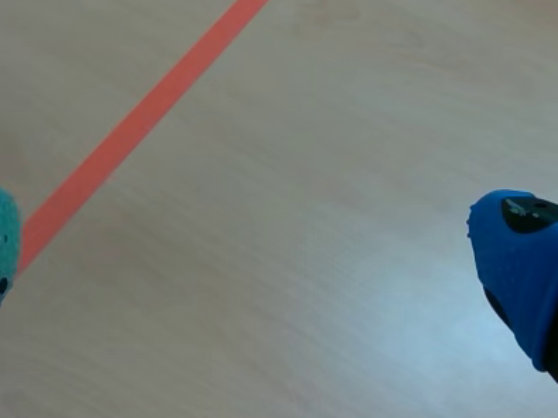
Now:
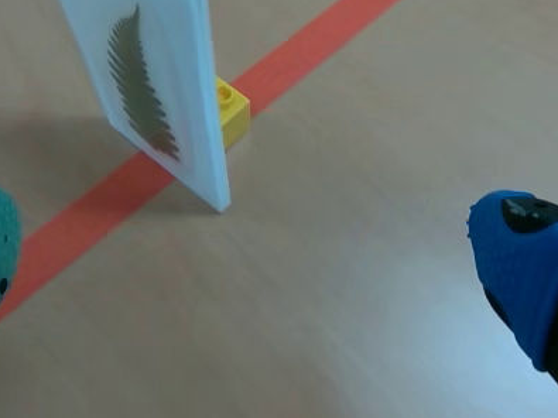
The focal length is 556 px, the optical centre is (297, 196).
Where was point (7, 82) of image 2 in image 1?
out of view
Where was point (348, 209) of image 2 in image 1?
[230, 168]
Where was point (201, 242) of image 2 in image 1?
[139, 207]
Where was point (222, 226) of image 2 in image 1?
[150, 195]
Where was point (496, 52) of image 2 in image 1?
[310, 54]
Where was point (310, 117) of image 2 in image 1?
[194, 118]
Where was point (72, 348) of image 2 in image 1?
[69, 286]
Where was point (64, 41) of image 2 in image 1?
[14, 101]
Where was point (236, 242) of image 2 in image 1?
[162, 202]
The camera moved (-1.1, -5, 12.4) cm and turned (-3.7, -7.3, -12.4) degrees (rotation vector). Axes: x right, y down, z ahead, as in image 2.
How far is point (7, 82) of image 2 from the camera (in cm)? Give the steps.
Match in image 1: out of view, so can't triangulate
Estimated depth: about 24.8 cm
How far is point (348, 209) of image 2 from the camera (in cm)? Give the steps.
Match in image 1: (230, 168)
Lens distortion: small
Corrected for the turn = (230, 168) rotated by (3.7, 7.3, 12.4) degrees = (312, 126)
Disparity in y = 126 - 209 = -83 px
Pixels from centre = 126 - 196 = -70 px
Depth = (focal length * move down - pixels from centre * move ahead) / disparity = (556 * (-5) - (-70) * 12.4) / (-83) = (-2780 - (-868)) / (-83) = -1912 / (-83) = 23.0 cm
